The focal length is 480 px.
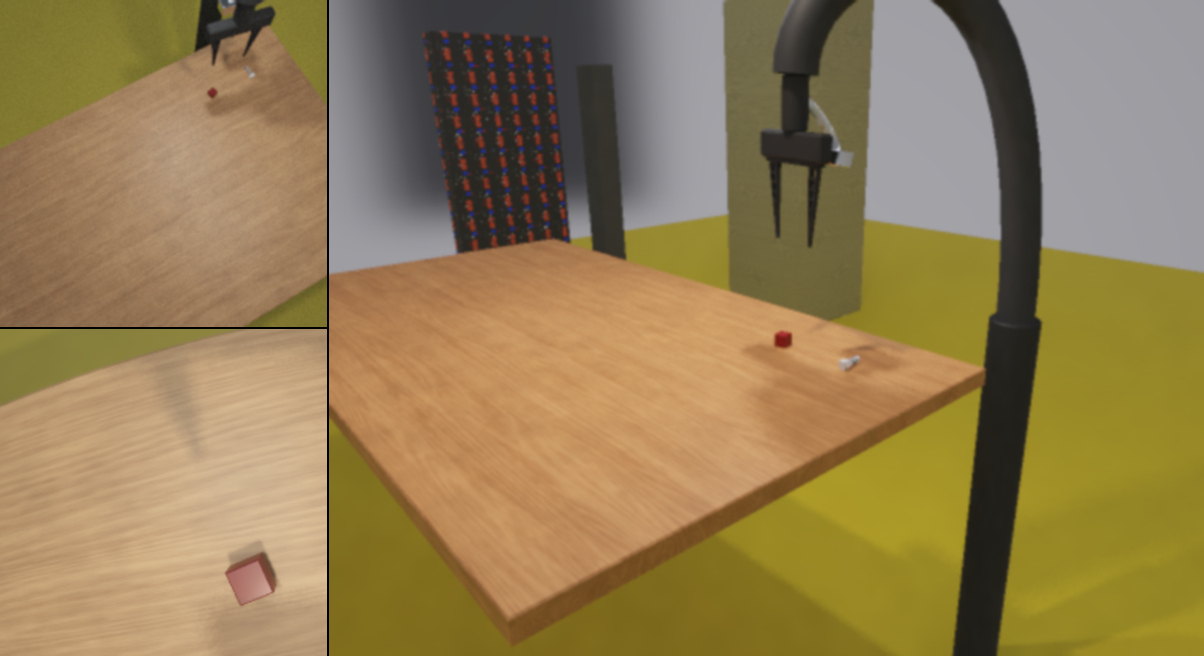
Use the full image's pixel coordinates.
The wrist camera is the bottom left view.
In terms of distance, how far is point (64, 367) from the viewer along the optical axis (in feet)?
3.81

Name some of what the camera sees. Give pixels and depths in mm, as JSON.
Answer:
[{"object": "cube", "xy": [250, 579], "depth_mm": 270}]

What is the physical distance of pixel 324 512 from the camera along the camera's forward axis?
27.6cm

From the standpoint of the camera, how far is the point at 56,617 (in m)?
0.34

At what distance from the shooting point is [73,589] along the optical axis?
32.9 cm

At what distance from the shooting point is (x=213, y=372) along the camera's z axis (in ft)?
0.96

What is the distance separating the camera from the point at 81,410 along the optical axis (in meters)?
0.32
